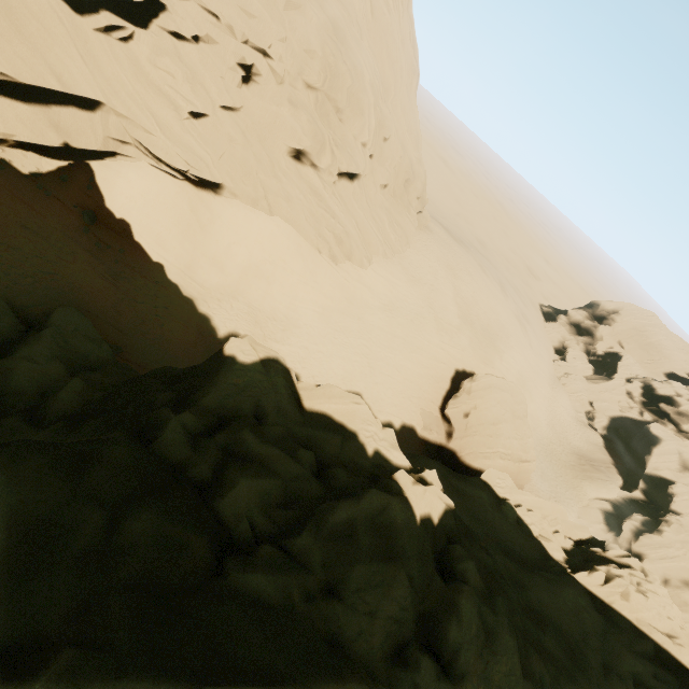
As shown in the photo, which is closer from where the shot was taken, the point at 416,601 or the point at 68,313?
the point at 416,601

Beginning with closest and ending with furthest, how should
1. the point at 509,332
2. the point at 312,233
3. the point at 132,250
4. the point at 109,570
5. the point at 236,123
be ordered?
the point at 109,570 → the point at 132,250 → the point at 236,123 → the point at 312,233 → the point at 509,332

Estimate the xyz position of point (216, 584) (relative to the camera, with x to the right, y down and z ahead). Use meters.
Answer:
(-1.70, 3.19, 4.58)

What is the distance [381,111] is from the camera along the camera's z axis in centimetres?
2858

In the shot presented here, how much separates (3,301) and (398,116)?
32.4 meters

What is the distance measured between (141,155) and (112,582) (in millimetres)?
22074

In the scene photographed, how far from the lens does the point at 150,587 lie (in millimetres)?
3893

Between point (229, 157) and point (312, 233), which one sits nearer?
point (229, 157)

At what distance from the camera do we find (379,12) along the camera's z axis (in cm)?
2633

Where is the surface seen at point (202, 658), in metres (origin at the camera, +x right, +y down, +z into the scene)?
(-1.41, 3.13, 3.44)

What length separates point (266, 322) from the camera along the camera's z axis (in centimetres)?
2411

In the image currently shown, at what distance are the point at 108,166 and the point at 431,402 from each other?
2758cm

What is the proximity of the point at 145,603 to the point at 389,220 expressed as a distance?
35097 millimetres

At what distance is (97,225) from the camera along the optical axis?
17938mm

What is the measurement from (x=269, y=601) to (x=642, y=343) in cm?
8409

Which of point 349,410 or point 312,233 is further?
point 312,233

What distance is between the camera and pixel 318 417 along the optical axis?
9438 mm

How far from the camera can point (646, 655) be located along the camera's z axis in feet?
43.2

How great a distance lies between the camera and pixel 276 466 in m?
7.27

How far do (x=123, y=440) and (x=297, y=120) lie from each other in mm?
23361

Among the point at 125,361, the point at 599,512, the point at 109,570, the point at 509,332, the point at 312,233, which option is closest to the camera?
the point at 109,570

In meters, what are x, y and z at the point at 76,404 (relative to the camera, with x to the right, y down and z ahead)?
(-7.06, 1.58, 9.09)

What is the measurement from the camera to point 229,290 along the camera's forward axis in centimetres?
2308
